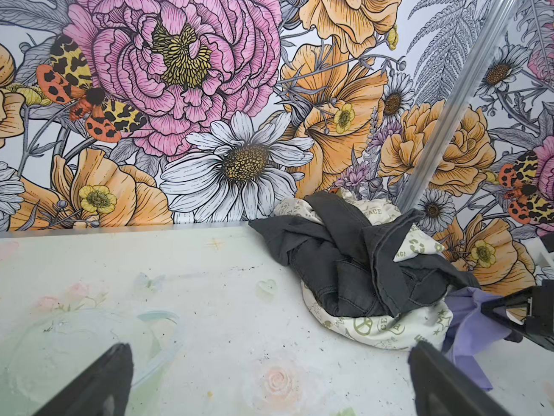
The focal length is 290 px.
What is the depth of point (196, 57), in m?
0.484
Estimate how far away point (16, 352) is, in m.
0.324
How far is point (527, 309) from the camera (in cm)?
38.4
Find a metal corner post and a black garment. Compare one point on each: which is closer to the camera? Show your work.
Metal corner post: at (419, 179), depth ≈ 87.4 cm
Black garment: at (340, 255), depth ≈ 49.9 cm
Compare the depths: 49.9 < 87.4
Closer to the camera: black garment
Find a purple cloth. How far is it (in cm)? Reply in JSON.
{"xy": [475, 331], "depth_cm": 43.8}
